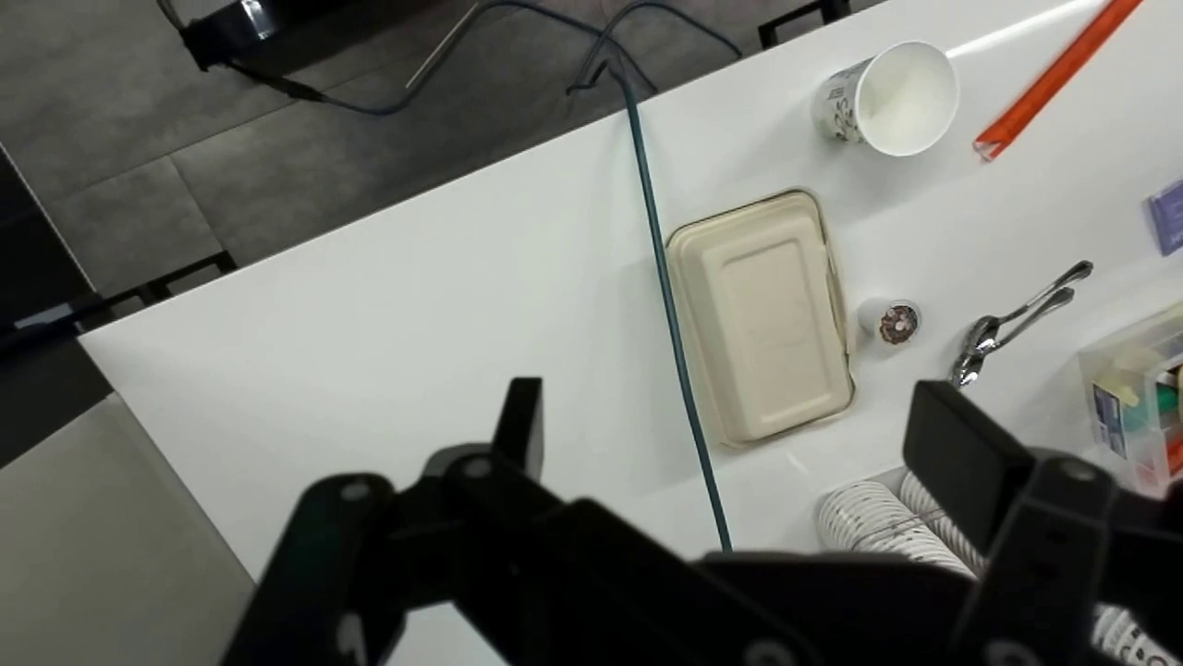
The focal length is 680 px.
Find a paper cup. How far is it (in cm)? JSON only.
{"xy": [884, 103], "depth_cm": 54.9}
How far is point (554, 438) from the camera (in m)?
0.695
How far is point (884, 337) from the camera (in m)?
0.660
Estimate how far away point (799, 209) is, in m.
0.602
